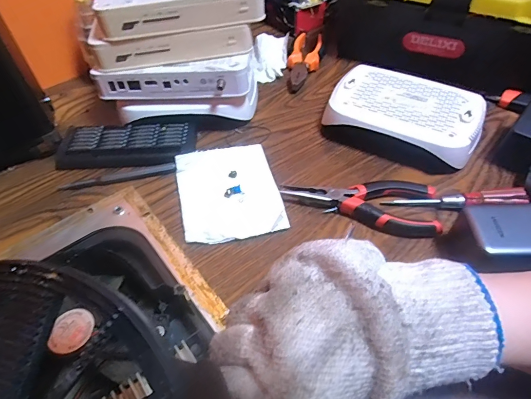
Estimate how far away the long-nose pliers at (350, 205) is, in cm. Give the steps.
Edge pixels: (279, 191), (435, 191)
Physical size parallel to the image plane ≈ 15.8 cm
Size in pixels = 435 − 279 = 156 px
Focal length ≈ 370 px
Distance from the camera = focal length × physical size / size in pixels = 370 × 15.8 / 156 = 37.5 cm
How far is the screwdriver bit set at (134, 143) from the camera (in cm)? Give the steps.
Edge pixels: (56, 150), (196, 143)
Physical size parallel to the image plane ≈ 16.6 cm
Size in pixels = √((196 − 56)² + (150 − 143)²) = 140 px
Distance from the camera = focal length × physical size / size in pixels = 370 × 16.6 / 140 = 43.9 cm
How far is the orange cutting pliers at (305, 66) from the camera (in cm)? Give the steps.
Edge pixels: (303, 32), (295, 93)
Physical size parallel to the image plane ≈ 9.1 cm
Size in pixels = √((303 − 295)² + (93 − 32)²) = 62 px
Distance from the camera = focal length × physical size / size in pixels = 370 × 9.1 / 62 = 54.3 cm
